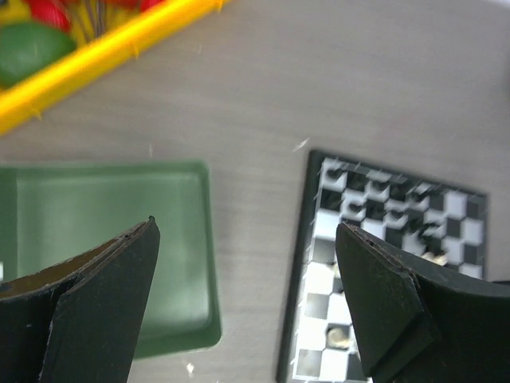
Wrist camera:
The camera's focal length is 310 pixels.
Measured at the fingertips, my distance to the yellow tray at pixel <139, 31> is 27.3 centimetres.
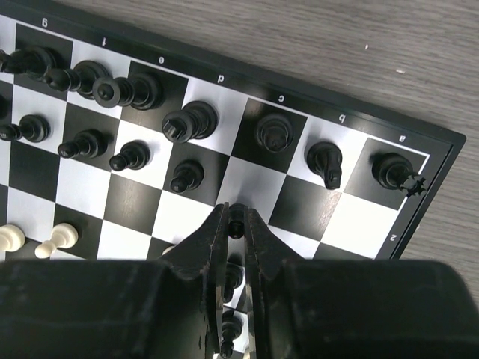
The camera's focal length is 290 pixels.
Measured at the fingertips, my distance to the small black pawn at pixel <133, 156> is 6.0 centimetres.
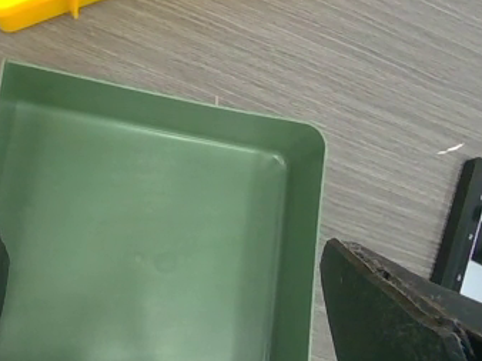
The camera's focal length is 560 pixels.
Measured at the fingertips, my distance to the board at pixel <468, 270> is 31.6 centimetres.
